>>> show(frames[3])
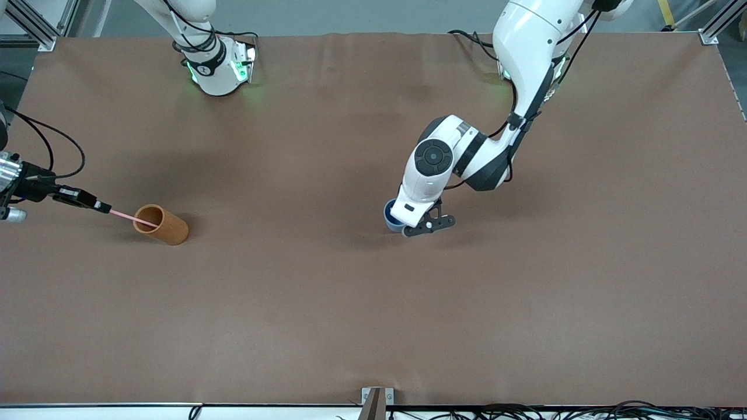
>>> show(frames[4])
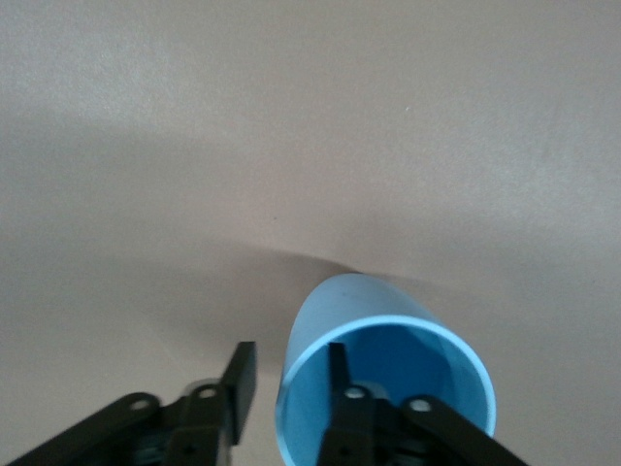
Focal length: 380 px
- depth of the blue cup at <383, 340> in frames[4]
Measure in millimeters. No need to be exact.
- 224 millimeters
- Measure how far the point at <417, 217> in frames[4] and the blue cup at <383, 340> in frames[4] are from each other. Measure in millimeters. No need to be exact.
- 75 millimeters
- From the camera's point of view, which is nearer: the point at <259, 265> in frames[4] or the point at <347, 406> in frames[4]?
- the point at <347, 406> in frames[4]
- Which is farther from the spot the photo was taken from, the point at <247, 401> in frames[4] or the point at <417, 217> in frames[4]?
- the point at <417, 217> in frames[4]
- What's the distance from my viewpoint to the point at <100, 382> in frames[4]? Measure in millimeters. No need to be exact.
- 234 millimeters
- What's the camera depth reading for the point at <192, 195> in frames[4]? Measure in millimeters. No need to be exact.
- 213 millimeters
